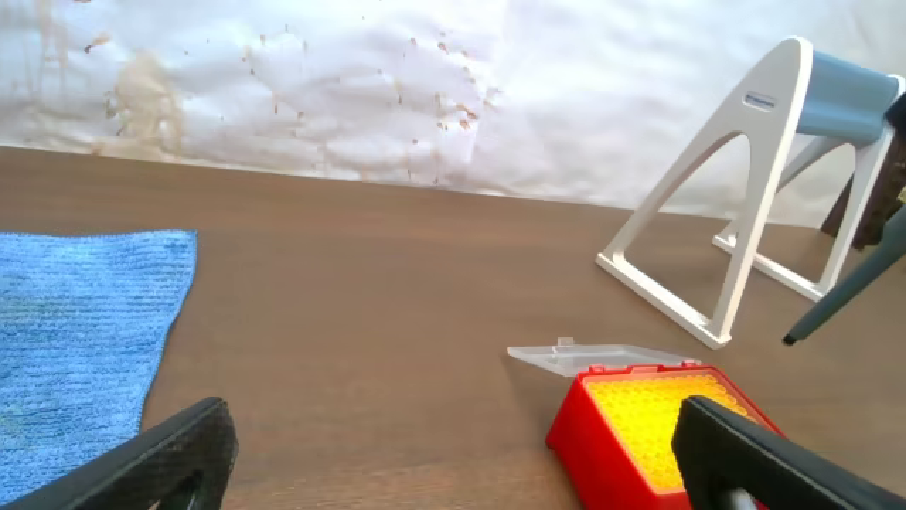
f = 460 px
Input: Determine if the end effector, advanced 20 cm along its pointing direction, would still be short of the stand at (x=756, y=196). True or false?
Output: true
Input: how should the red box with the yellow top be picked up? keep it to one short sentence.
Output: grip it by its red sides and keep it upright, minding the open clear lid.
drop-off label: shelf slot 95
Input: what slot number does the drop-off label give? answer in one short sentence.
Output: the label gives slot 95.
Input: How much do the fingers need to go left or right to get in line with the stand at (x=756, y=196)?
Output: right: 26.2 cm
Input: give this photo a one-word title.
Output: workbench
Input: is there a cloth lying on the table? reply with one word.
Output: yes
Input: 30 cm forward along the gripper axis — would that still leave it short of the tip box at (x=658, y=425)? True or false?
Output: false
